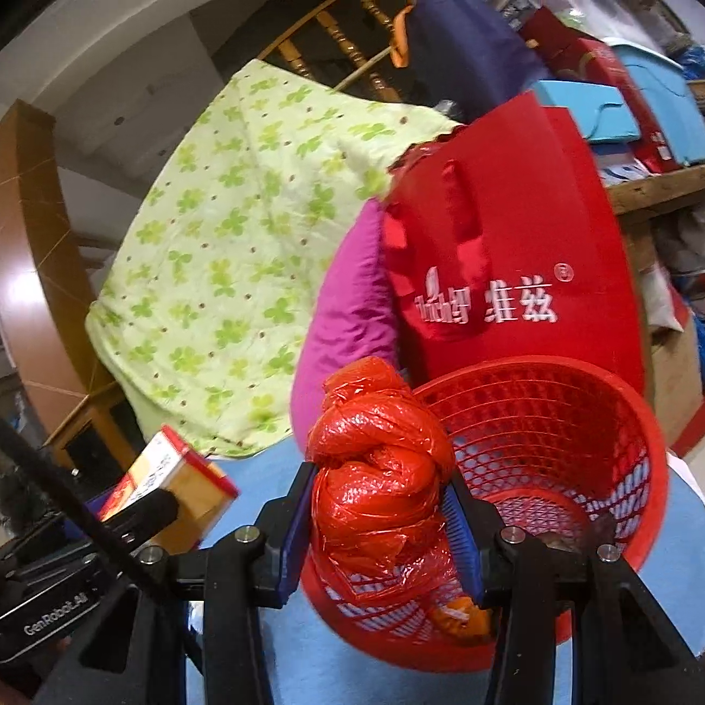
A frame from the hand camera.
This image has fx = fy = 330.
Q: Looking at the red shopping bag at 503,241, would the knotted red plastic bag at 383,454 have to come closer to the camera or go farther from it to end up there? Answer in JSON.
A: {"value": "farther"}
Q: In this photo, which way must the red shopping bag at 503,241 travel vertically to reach the box at 168,463: up or down? Answer in JSON.
A: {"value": "down"}
Q: Can you tell me if the knotted red plastic bag at 383,454 is too wide for a gripper that opens to 100 mm? Answer in JSON.
A: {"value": false}
Q: Which way across the photo must the knotted red plastic bag at 383,454 be dragged so that it reaches the box at 168,463? Answer right or left. Answer in JSON.
A: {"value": "left"}
Q: To land on the knotted red plastic bag at 383,454, should the red shopping bag at 503,241 move up or down on screen? Answer in JSON.
A: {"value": "down"}
